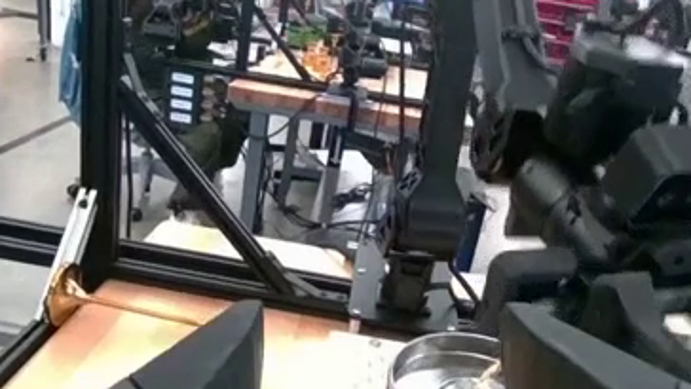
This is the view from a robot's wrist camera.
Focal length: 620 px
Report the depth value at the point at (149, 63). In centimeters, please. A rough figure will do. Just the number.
201
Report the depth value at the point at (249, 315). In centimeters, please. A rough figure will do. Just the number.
10
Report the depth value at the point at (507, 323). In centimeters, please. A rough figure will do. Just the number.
10
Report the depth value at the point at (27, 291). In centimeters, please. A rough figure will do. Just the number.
213
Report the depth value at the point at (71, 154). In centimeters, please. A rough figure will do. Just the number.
350
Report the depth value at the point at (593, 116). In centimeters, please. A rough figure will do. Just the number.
36
